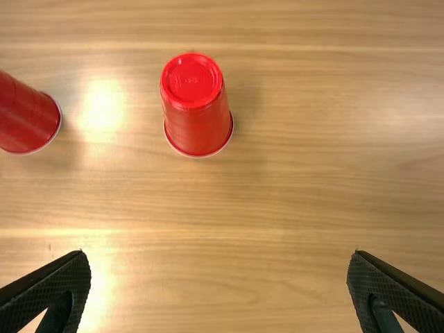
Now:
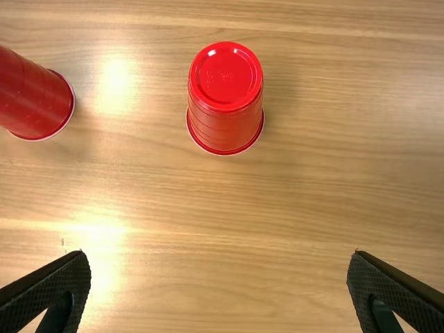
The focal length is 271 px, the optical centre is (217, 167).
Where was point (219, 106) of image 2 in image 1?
[187, 104]
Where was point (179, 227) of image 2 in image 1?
[161, 225]
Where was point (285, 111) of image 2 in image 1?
[252, 116]
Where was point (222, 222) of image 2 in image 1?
[201, 218]
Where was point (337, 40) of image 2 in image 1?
[292, 54]
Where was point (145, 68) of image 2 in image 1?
[125, 86]
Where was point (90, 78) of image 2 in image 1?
[76, 96]
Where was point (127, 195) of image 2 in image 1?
[112, 199]
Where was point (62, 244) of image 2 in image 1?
[49, 249]
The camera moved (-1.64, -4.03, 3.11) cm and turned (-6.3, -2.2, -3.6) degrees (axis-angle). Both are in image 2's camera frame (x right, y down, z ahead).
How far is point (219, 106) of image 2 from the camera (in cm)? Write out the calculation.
Match in image 1: (187, 104)
Lens distortion: small
Corrected for the turn = (187, 104) rotated by (6.3, 2.2, 3.6) degrees = (202, 70)
Disparity in y = 70 - 106 = -36 px
Pixels from centre = 70 - 167 = -97 px
Depth = (focal length * move down - pixels from centre * move ahead) / disparity = (271 * (-4.03) - (-97) * 3.11) / (-36) = (-1092.13 - (-301.67)) / (-36) = -790.46 / (-36) = 22.0 cm
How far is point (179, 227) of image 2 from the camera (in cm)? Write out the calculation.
Match in image 1: (161, 225)
Lens distortion: small
Corrected for the turn = (161, 225) rotated by (6.3, 2.2, 3.6) degrees = (170, 191)
Disparity in y = 191 - 227 = -36 px
Pixels from centre = 191 - 167 = 24 px
Depth = (focal length * move down - pixels from centre * move ahead) / disparity = (271 * (-4.03) - 24 * 3.11) / (-36) = (-1092.13 - 74.64) / (-36) = -1166.77 / (-36) = 32.4 cm
